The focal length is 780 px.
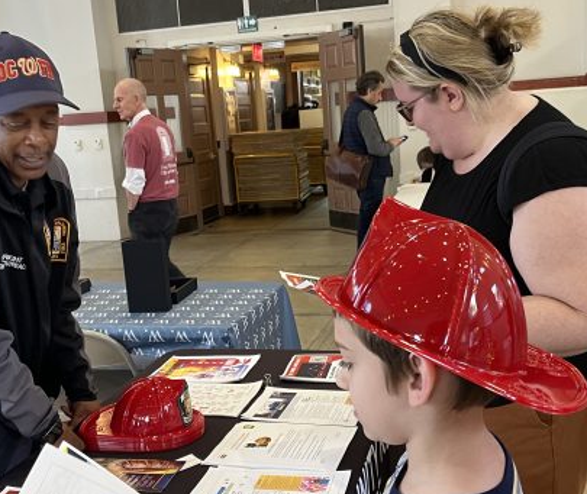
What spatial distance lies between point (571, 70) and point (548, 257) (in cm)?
756

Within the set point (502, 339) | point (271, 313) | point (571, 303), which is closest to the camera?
point (502, 339)

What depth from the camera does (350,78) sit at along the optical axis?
843 cm

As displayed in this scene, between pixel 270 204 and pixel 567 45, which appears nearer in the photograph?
pixel 567 45

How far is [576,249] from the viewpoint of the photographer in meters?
1.31

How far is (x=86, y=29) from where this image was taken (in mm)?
9280

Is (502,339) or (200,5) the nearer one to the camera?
(502,339)

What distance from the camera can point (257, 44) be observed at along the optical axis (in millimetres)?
9936

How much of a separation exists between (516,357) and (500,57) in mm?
781

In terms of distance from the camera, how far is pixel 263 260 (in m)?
7.72

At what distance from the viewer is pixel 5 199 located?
1650 millimetres

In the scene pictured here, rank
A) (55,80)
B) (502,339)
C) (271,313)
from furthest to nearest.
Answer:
1. (271,313)
2. (55,80)
3. (502,339)

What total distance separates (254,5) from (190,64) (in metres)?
1.44

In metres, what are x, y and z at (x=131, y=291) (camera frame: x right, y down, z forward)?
(-0.65, 0.18, 3.10)

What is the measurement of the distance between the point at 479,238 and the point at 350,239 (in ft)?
25.1

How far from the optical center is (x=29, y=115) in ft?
5.48

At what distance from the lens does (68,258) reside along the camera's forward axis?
6.36 feet

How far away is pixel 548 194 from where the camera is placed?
1326 millimetres

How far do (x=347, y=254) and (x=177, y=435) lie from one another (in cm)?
614

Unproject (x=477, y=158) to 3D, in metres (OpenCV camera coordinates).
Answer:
(0.35, -0.17, 1.53)

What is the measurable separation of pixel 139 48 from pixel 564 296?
326 inches

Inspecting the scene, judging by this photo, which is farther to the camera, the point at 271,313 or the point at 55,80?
the point at 271,313

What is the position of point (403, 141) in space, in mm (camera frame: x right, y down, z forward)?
(1077, -1036, 7819)
